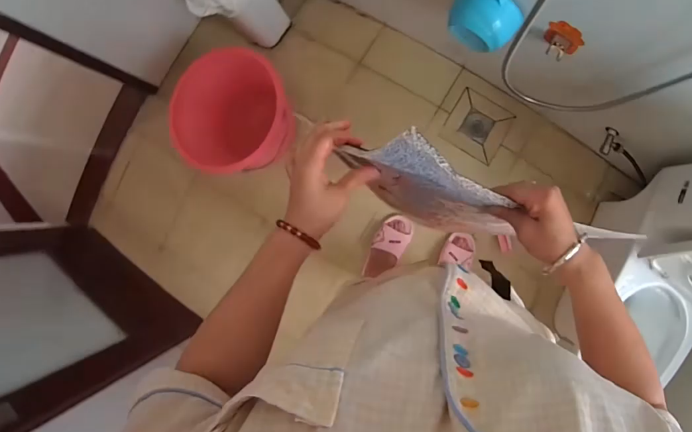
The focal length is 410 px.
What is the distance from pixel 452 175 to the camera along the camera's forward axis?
0.36 metres

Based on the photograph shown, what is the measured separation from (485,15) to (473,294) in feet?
2.15

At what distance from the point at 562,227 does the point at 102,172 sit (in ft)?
5.95

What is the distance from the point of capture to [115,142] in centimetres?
156.3

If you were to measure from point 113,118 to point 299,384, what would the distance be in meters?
1.73

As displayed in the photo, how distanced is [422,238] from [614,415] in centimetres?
111.2

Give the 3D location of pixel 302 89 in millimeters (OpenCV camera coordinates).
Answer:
(-170, -470, 1466)

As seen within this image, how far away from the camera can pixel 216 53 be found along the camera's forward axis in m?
1.05

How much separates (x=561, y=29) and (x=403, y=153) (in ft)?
2.11

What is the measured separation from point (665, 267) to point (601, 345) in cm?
64.2

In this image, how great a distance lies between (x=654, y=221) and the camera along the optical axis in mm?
791

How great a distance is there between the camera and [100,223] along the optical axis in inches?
63.92

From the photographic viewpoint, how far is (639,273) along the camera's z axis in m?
0.82

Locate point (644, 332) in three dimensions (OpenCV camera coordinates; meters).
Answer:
(1.180, 0.493, 1.260)

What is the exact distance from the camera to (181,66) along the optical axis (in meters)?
1.47

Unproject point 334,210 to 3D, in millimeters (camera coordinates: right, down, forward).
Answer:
(-12, -6, 432)

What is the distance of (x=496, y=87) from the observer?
1242mm

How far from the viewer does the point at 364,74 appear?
4.480ft
